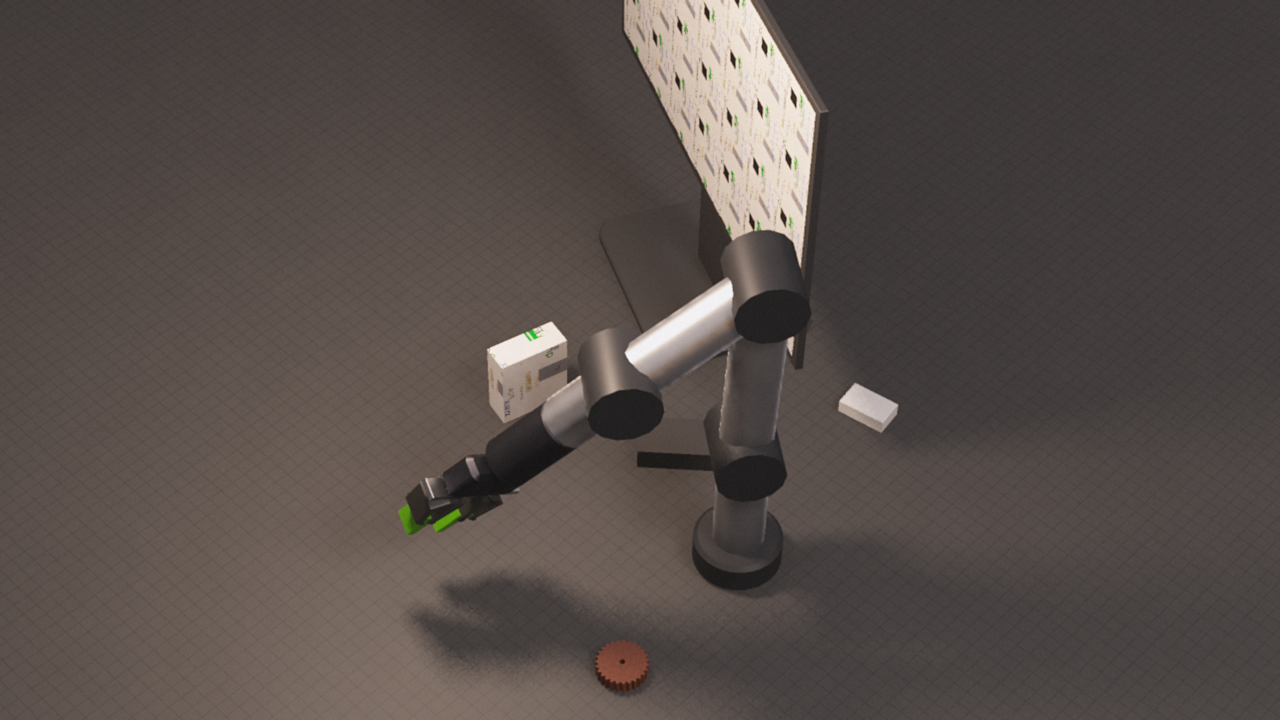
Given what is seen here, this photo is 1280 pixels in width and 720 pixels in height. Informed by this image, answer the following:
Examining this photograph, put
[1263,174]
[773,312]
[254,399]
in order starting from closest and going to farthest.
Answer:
[773,312]
[254,399]
[1263,174]

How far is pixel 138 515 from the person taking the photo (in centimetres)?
222.3

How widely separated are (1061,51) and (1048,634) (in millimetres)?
845

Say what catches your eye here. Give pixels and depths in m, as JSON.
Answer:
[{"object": "block", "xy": [868, 407], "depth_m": 2.309}, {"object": "gear", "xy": [622, 666], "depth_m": 2.097}]

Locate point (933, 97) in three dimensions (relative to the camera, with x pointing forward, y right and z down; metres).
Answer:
(2.655, 0.336, -0.301)

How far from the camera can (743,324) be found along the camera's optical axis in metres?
1.911

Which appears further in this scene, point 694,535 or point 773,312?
point 694,535

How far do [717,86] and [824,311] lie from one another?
317 mm

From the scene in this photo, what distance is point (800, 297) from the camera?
189.6cm

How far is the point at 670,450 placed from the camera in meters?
2.258

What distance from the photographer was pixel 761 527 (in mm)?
2144

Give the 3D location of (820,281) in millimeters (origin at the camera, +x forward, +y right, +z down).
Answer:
(2452, 191, -83)

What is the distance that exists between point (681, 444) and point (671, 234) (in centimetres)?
30.8

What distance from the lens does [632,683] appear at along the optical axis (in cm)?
209.0

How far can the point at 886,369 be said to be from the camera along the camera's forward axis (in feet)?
7.768

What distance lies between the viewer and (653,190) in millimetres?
2542

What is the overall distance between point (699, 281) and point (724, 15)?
1.230 feet

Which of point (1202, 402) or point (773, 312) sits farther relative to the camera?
point (1202, 402)
